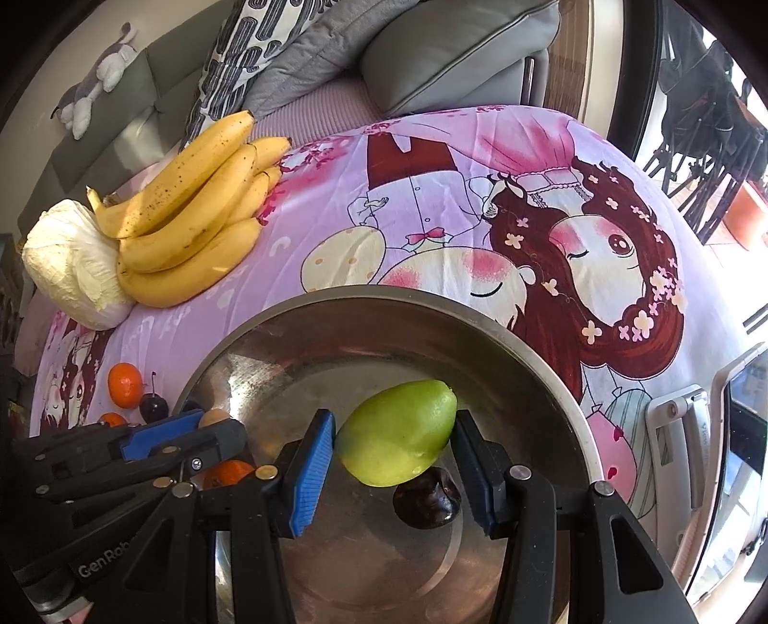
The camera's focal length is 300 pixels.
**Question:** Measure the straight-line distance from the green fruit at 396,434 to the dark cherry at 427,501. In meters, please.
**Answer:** About 0.038 meters

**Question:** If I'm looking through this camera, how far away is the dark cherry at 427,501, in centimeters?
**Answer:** About 11.0 centimeters

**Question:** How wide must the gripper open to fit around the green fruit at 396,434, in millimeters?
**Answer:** About 35 millimeters

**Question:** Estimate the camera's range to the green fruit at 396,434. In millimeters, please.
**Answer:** About 101 millimeters

